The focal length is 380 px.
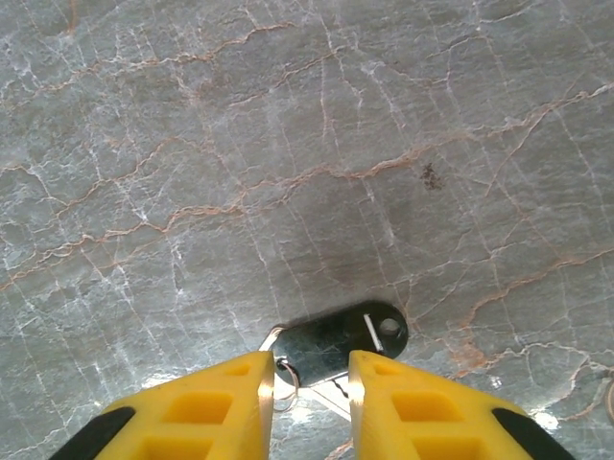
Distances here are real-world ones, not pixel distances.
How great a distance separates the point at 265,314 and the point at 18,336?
4.11 inches

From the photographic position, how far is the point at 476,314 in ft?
0.406

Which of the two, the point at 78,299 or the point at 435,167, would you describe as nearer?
the point at 435,167

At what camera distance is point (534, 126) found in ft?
0.382

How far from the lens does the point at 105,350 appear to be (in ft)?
0.478

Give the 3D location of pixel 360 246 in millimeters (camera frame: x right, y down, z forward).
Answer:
(17, 7, 128)

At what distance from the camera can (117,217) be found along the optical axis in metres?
0.140

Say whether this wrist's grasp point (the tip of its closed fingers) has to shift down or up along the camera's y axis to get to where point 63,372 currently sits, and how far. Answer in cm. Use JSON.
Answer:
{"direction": "down", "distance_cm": 2.3}

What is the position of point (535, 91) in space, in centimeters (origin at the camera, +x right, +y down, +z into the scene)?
(7.0, -4.2, 11.6)

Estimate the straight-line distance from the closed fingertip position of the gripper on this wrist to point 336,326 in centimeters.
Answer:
3.6

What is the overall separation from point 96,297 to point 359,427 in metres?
0.115

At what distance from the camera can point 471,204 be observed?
121 millimetres

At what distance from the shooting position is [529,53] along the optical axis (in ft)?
0.377

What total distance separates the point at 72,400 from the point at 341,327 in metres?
0.114

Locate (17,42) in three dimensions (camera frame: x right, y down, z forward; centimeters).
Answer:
(-11.0, -6.9, 14.0)

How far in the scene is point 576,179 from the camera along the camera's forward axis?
116mm

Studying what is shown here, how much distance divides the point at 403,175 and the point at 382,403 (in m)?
0.078

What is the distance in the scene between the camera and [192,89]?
131 millimetres

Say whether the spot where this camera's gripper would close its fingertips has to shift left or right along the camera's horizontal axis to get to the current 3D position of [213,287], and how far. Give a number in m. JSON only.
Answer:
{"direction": "left", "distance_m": 0.036}

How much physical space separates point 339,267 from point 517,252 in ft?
0.190

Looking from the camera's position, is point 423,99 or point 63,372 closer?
point 423,99

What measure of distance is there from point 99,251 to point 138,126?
0.050 meters

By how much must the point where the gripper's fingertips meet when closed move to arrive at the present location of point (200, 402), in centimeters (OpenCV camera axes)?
(-2.1, -0.1, -2.2)

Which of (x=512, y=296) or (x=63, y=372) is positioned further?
(x=63, y=372)

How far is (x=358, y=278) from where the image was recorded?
0.129 meters
